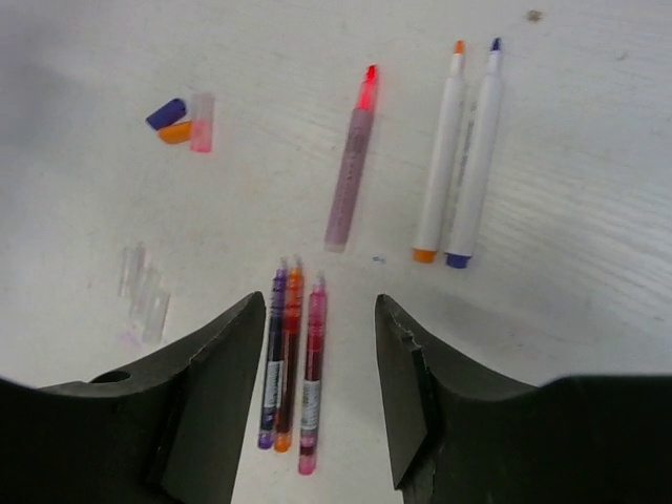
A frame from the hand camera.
Suppose you drive the end effector forward by 6.9 in. Would you still come up short of the pen at pixel (475, 181)? Reply YES or NO.
Answer: NO.
Robot, how far forward along the approach axis is the orange cap at pixel (175, 133) from your fingertips (inches)? A rough figure will do.
Answer: 7 in.
How far is the pen at pixel (475, 181) displaced sideways from the gripper fingers (inches)? A rough figure will do.
Answer: 3 in right.
How far is the orange cap at pixel (175, 133) laterally from where the fingertips are (inches)? A rough figure will do.
Answer: 4 in left.
